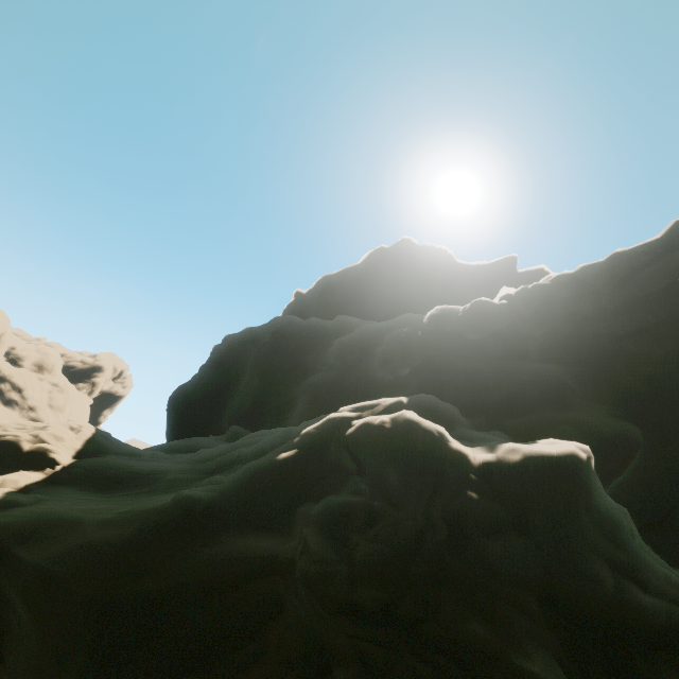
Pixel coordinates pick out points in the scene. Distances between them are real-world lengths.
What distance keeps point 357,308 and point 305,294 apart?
14.5 meters

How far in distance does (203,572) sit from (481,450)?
7.04 metres

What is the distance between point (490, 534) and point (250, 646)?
588cm

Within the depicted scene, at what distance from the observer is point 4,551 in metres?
8.40

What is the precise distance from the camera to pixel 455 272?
164 feet

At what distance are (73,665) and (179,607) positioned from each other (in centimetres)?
207

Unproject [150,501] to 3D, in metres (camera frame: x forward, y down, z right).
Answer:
(9.93, 4.73, -5.54)

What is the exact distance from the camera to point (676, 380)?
44.4 feet

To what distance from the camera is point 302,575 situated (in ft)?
22.2

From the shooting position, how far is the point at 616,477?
35.7 feet

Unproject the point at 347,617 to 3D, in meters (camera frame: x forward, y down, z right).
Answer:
(6.62, 5.43, 0.16)

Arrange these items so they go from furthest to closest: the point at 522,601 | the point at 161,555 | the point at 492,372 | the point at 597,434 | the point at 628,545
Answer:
the point at 492,372
the point at 597,434
the point at 161,555
the point at 628,545
the point at 522,601

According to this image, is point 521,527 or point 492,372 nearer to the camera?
point 521,527

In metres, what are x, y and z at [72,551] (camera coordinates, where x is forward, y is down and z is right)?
(7.86, 4.90, -6.18)

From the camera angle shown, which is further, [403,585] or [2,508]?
[2,508]

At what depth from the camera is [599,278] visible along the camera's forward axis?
696 inches

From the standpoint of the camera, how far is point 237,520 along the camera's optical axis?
30.4ft

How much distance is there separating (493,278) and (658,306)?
36820mm

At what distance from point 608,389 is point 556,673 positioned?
1264 centimetres

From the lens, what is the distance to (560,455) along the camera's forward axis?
7.17 meters

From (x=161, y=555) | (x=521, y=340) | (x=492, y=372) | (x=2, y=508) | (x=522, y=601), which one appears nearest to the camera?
(x=522, y=601)

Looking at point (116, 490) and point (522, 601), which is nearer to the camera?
point (522, 601)

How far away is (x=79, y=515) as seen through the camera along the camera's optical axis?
9211mm
